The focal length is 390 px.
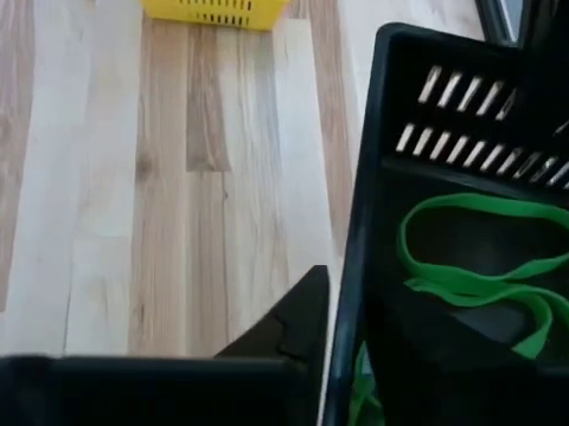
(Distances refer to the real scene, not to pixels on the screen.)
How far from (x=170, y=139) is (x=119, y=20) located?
0.14 m

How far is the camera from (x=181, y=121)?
1.213ft

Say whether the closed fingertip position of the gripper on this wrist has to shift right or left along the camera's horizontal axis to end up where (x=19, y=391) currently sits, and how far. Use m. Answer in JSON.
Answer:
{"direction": "left", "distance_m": 0.042}

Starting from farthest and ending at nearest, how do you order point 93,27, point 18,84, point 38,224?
point 93,27
point 18,84
point 38,224

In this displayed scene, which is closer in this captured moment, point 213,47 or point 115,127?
point 115,127

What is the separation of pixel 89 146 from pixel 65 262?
10.3 centimetres

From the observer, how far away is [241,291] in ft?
1.09

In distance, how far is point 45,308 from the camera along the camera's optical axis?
0.31 metres

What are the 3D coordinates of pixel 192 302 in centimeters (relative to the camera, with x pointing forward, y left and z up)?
(32.4, 7.6, -7.5)

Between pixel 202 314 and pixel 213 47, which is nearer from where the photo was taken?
pixel 202 314

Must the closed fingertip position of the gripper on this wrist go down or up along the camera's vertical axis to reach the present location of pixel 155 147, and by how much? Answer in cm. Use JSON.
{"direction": "up", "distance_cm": 7.9}

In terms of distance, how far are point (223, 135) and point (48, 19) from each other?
0.655 feet

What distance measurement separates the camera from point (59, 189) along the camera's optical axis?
0.33 meters

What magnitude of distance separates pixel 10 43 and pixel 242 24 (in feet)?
0.70

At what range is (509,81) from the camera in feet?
0.42

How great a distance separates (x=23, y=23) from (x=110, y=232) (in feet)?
0.73

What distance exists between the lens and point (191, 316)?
0.32 meters

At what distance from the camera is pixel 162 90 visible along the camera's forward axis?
1.232 ft

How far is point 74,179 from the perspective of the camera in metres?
0.34

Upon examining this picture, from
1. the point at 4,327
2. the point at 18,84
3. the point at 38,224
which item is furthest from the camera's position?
the point at 18,84

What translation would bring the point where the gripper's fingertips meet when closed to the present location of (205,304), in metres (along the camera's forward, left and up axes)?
(0.217, 0.083, -0.058)

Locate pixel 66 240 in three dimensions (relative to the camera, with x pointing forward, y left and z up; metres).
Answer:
(0.323, 0.177, -0.023)

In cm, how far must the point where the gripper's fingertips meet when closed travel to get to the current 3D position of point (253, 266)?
23.8

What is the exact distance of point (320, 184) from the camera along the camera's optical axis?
14.70 inches

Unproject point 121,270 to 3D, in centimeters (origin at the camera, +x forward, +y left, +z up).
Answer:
(32.3, 13.3, -4.7)

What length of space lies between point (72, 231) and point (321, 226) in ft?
0.70
